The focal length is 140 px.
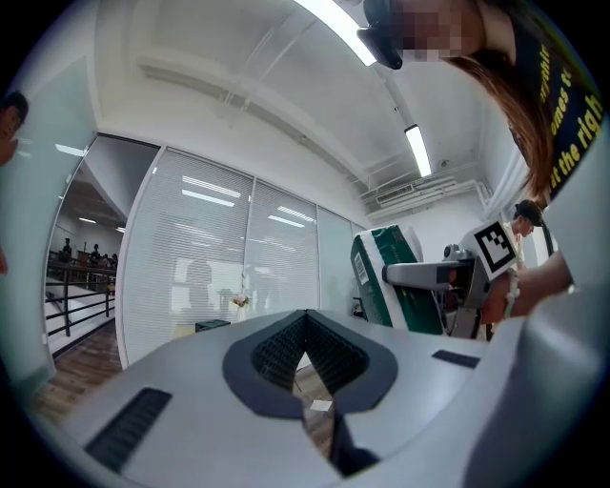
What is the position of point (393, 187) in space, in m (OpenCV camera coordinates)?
(2.131, -1.349, 3.080)

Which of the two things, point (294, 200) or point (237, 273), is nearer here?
point (237, 273)

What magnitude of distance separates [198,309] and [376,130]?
3.378 meters

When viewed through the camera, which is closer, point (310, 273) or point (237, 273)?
point (237, 273)

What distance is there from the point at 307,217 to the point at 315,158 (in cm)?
140.8

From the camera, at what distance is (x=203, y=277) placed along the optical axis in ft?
3.515

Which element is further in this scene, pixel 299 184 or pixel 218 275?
pixel 299 184

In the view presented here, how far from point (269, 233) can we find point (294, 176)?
1050 mm

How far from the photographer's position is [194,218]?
1.105 m

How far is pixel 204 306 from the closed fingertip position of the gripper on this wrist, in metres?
1.357

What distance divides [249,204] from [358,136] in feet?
7.239

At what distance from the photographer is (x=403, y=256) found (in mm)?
149

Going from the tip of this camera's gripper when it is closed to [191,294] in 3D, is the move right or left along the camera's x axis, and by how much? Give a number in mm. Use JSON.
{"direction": "left", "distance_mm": 962}

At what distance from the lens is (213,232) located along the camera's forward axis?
1.202m

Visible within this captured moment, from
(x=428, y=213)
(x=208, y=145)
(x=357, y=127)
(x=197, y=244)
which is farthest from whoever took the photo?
(x=428, y=213)

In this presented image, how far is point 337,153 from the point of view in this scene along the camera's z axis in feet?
7.603

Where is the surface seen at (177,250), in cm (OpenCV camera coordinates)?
(-106.9, 6.6, 96.6)

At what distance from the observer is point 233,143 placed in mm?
1476

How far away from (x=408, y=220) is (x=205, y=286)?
4.268m

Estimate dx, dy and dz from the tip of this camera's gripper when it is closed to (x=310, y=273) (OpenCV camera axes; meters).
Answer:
(0.050, 0.361, 1.796)

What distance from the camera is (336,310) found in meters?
2.128

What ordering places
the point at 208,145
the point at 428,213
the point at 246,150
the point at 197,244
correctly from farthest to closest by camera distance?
the point at 428,213 > the point at 246,150 > the point at 208,145 > the point at 197,244

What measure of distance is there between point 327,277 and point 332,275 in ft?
0.397

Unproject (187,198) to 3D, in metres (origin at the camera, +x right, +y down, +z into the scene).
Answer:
(-1.093, -0.403, 1.076)

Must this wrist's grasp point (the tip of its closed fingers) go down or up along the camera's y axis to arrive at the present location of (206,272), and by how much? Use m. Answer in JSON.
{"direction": "down", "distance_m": 0.207}

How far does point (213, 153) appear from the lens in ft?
4.219

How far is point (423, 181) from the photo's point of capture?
2.586 metres
